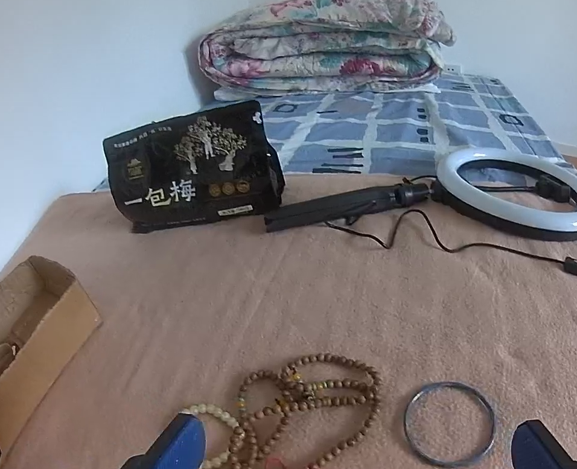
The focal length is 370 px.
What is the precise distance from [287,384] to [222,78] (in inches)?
41.58

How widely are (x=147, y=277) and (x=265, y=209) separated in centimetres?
17.3

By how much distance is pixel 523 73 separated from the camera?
1.210 metres

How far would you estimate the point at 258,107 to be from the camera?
42.6 centimetres

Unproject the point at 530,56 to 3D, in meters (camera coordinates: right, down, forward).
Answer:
(0.912, -0.790, 1.157)

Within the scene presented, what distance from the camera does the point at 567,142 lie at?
1.285 metres

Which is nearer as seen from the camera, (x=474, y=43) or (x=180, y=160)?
(x=180, y=160)

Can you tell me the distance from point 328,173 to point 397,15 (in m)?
0.626

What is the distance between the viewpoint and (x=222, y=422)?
10.17 inches

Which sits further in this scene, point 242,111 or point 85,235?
point 85,235

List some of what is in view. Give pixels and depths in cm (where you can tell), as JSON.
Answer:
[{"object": "cardboard box", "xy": [51, 337], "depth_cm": 31.2}, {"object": "black snack bag", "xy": [195, 177], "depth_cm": 47.7}, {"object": "cream bead bracelet", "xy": [216, 436]}, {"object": "dark bangle", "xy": [450, 424]}, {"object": "folded floral quilt", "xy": [328, 41], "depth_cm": 98.3}]

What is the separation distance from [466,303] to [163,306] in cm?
31.0

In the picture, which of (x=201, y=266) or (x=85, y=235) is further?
(x=85, y=235)

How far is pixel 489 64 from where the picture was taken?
49.14 inches

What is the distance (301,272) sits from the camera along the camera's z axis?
38.8 centimetres

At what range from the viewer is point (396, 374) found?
26.6 centimetres

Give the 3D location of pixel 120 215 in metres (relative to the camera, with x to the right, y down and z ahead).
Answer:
(-0.283, -0.042, 0.582)

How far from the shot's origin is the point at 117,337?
356 millimetres
